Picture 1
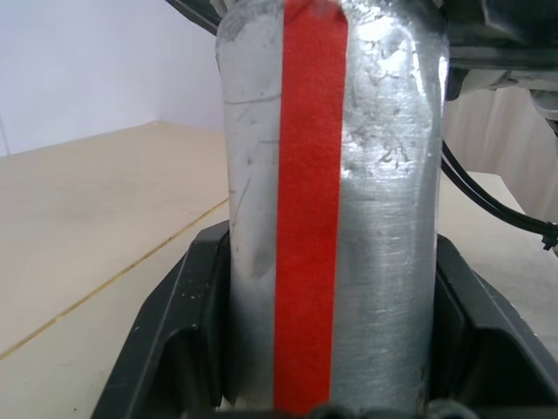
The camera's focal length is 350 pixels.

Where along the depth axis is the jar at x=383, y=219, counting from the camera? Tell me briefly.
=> Around 5.8 cm.
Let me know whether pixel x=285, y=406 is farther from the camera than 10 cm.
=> no
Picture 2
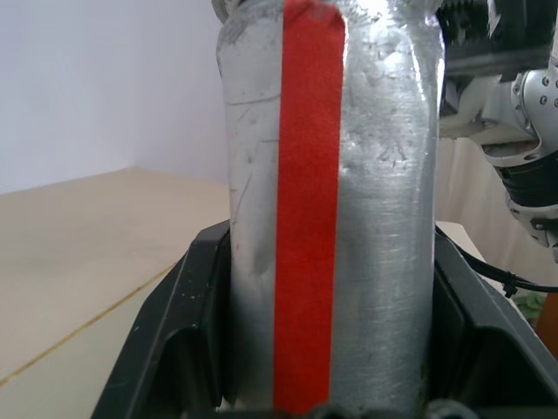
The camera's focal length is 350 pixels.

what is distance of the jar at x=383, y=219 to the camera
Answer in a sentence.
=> I'd estimate 5.8 cm.
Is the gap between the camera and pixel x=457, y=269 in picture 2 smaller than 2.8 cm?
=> no
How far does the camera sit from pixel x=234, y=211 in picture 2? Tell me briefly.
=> Roughly 6.5 cm.
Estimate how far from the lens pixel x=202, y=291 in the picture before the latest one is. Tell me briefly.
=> Roughly 6.1 cm.
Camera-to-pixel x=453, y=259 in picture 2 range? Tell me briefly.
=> About 6.8 cm.
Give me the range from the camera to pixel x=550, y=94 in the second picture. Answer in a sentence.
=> I'd say 19.9 cm.
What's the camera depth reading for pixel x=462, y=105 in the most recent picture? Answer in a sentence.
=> I'd estimate 19.9 cm.
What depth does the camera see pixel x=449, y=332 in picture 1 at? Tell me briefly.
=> 6.0 cm from the camera.
